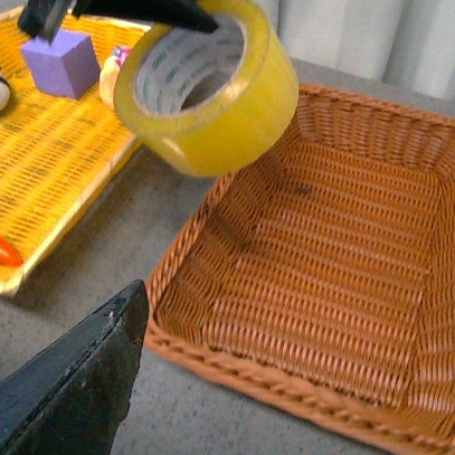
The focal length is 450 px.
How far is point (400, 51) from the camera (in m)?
0.648
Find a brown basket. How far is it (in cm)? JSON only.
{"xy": [323, 286], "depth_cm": 39.3}
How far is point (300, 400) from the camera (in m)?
0.283
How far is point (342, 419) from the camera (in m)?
0.275
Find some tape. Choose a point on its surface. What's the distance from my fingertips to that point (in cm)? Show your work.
Where the fingertips would meet: pixel (323, 292), depth ≈ 10.0 cm
Tape: pixel (209, 100), depth ≈ 24.9 cm
Ahead = object depth - fingertip depth = 24.9 - 10.0 = 14.9 cm
Right of the fingertips ≈ -5.2 cm
Down from the fingertips ≈ -7.4 cm
Distance = √(ahead² + right² + down²) = √(14.9² + (-5.2)² + (-7.4)²) = 17.4 cm
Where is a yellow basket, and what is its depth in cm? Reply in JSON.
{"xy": [25, 169], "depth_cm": 47.3}
